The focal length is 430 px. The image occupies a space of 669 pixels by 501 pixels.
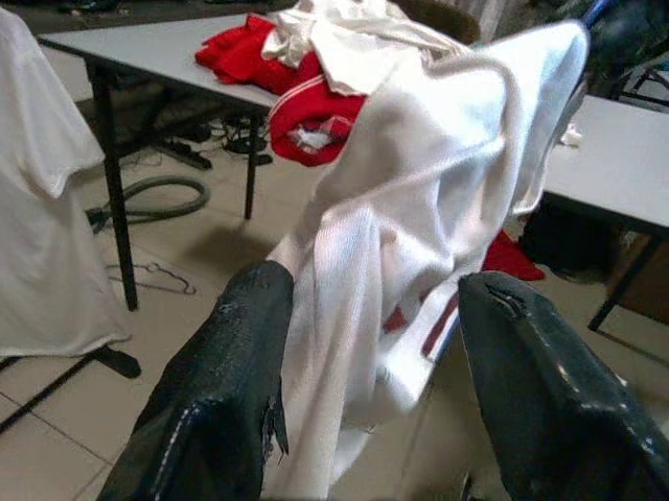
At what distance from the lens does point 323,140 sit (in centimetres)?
59.7

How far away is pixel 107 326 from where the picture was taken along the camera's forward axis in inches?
39.70

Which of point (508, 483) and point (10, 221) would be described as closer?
point (508, 483)

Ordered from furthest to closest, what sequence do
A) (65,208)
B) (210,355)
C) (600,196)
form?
(65,208) > (600,196) > (210,355)

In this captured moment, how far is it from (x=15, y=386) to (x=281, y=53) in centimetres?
93.0

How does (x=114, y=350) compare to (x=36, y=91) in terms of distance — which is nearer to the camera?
(x=36, y=91)

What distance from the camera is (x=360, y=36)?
2.280 ft

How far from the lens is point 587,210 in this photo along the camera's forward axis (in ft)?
1.835

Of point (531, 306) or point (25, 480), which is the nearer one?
point (531, 306)

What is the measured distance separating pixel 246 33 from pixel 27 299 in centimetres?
70.8

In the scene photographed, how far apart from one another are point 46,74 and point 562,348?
0.815 m

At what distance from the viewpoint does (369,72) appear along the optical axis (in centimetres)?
65.0

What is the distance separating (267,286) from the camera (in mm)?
82

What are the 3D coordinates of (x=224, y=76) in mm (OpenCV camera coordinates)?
(-192, -288, 698)

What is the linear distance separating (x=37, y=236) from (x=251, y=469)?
0.950 m

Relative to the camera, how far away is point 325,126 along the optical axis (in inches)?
23.88

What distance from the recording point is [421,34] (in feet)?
2.290

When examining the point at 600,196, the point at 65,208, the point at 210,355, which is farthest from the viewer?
the point at 65,208

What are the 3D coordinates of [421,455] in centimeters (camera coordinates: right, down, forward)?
(18.8, 47.4, 98.0)

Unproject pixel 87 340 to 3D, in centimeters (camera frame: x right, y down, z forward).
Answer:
(-60.4, 21.4, 100.7)

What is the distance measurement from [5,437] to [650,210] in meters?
1.218

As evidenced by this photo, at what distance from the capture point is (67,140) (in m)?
0.710

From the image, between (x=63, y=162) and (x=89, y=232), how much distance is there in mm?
193
